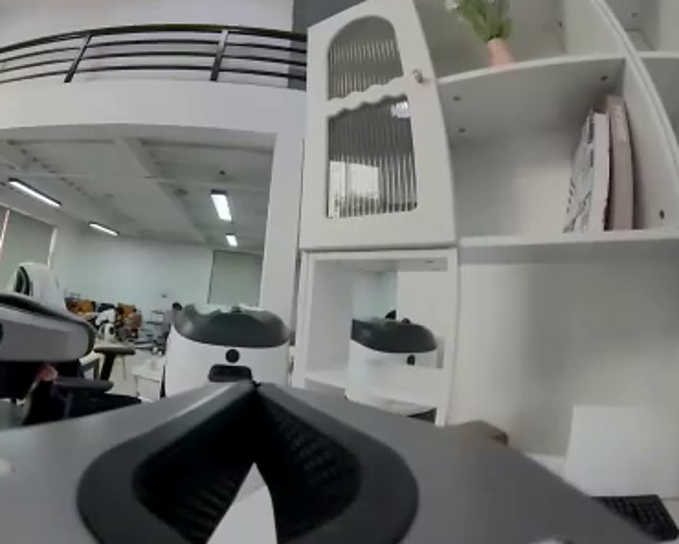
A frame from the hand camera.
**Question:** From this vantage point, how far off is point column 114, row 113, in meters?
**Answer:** 1.515 meters

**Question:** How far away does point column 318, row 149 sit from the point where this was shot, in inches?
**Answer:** 23.0 inches

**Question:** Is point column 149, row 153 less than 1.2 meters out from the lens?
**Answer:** no

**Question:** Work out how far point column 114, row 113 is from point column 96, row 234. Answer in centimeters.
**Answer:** 331.4 centimeters

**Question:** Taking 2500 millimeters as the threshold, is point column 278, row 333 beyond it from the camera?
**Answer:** no

